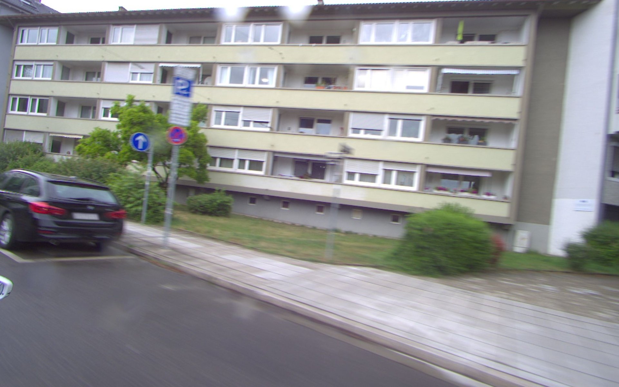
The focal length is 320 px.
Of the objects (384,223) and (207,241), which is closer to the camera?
(207,241)

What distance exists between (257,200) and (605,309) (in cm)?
1782

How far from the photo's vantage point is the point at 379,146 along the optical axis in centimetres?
1882

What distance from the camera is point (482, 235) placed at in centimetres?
871

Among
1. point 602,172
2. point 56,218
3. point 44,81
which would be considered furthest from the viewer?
point 44,81

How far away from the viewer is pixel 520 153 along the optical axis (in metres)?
17.0

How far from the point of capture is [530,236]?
17196 mm

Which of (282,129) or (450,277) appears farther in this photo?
(282,129)

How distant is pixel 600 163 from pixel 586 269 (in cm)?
713

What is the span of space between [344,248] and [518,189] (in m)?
12.1

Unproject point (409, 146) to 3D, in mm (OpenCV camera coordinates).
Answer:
(5688, -3107, 18422)

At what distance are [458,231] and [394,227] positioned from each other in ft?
35.5

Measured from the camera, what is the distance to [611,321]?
5.71m

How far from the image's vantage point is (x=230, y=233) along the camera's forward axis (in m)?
10.7

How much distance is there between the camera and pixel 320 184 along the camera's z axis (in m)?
19.6

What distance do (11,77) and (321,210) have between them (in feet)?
91.9

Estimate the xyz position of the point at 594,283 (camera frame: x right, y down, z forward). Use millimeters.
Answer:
(8512, 2341, 9543)

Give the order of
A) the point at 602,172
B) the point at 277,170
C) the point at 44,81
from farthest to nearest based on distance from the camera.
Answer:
the point at 44,81 → the point at 277,170 → the point at 602,172

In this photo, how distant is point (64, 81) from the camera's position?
24741 millimetres

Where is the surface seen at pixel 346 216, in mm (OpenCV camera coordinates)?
(2242, 874, 19872)

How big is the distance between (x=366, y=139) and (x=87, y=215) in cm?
1554

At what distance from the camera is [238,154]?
21.1 meters
